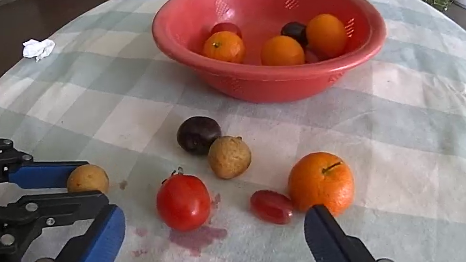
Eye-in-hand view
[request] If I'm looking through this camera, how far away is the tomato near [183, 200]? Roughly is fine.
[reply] Roughly 15 centimeters.
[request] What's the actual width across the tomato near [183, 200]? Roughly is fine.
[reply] Something like 3 centimeters.
